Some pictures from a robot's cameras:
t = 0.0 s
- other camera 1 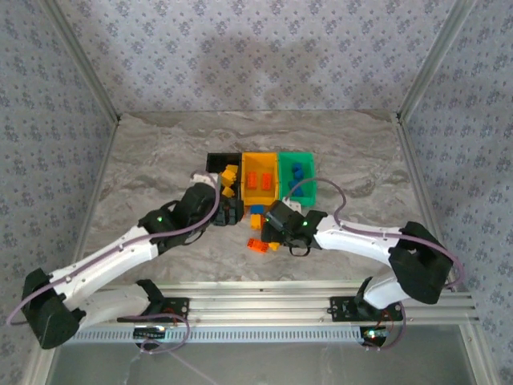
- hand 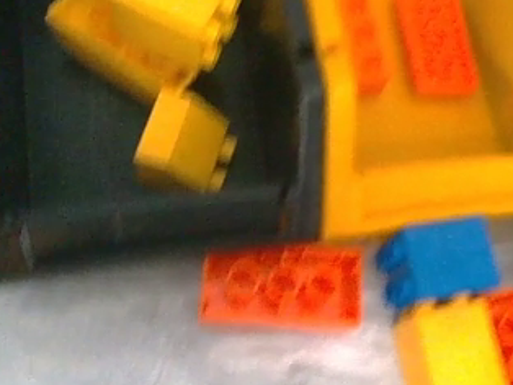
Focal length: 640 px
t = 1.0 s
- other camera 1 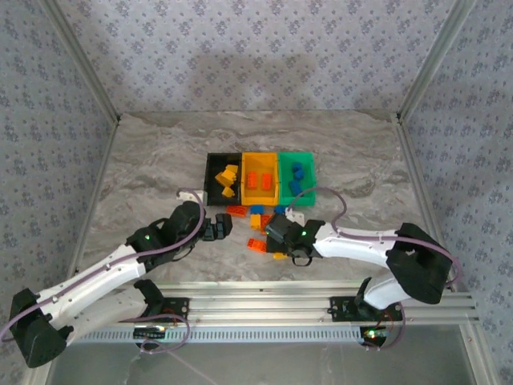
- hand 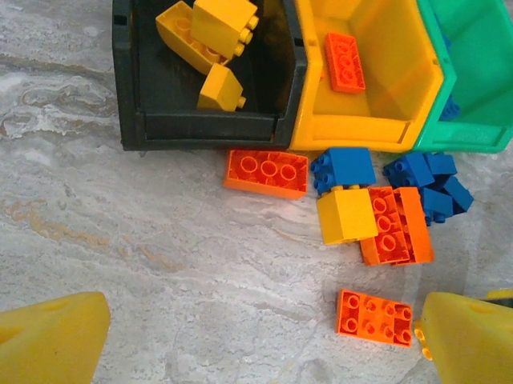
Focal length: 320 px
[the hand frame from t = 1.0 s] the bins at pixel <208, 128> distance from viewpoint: 21.8 centimeters
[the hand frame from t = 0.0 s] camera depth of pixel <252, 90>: 30.5 centimeters
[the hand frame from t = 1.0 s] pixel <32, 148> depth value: 21.5 centimeters
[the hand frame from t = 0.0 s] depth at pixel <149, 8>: 25.4 centimeters
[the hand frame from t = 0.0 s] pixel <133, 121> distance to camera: 29.5 centimeters
